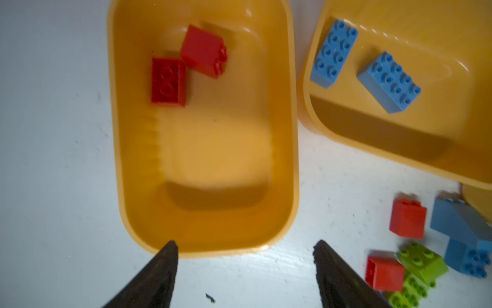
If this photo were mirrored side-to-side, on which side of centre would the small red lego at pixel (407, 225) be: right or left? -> Left
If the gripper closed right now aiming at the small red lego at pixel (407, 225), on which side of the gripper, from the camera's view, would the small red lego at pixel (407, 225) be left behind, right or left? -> Right
